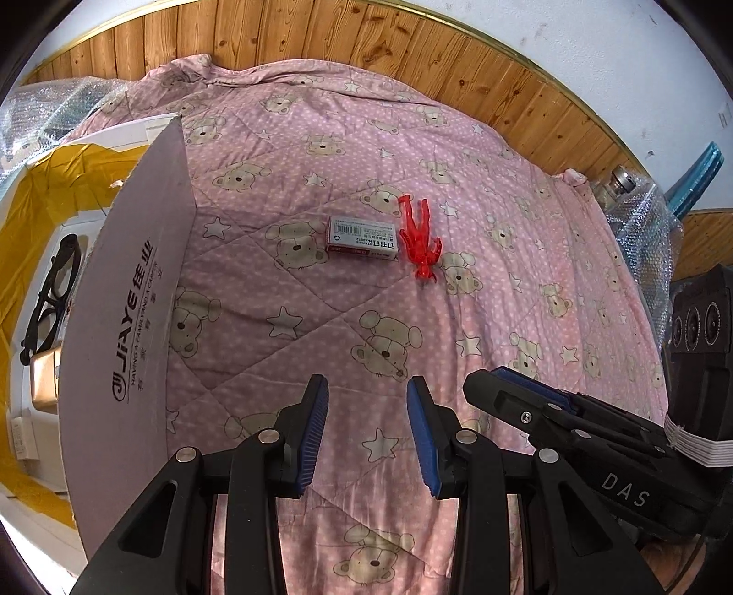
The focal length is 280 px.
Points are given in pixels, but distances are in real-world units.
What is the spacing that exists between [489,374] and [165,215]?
0.241 meters

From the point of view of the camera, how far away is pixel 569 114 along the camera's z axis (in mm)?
385

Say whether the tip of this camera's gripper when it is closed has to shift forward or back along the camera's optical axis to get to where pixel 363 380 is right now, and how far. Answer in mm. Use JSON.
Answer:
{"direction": "forward", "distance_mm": 93}

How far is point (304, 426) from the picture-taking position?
83 mm

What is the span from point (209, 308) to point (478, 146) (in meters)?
0.536

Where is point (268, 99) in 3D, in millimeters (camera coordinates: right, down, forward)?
(-155, -334, 333)

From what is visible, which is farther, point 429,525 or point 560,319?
point 560,319

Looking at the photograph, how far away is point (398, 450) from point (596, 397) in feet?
1.044

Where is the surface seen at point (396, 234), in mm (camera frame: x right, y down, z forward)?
(33, -83, 301)

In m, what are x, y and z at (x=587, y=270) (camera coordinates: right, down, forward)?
(0.416, -0.074, 0.407)

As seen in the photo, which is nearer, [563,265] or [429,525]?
[429,525]

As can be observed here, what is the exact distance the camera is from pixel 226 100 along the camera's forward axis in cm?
33.6

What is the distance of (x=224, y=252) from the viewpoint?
237mm

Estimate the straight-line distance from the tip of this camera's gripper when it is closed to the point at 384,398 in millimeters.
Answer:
99

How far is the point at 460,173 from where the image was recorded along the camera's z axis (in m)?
0.400

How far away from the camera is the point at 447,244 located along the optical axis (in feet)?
1.035

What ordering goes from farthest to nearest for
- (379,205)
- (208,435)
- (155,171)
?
(379,205), (208,435), (155,171)

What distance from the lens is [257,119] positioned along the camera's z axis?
12.77 inches

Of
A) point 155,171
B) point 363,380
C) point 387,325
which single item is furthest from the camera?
point 387,325

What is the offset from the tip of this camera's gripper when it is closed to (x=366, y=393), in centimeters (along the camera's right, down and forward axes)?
(0.0, 3.2, 8.9)

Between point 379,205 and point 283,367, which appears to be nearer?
point 283,367

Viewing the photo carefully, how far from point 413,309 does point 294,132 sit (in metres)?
0.307

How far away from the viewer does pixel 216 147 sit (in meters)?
0.289

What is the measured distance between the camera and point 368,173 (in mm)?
336

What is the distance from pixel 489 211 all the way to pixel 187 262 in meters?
0.398

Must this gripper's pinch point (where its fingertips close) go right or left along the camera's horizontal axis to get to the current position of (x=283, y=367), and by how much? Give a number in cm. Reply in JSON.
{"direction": "left", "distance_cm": 6.5}

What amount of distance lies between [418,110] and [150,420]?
0.583m
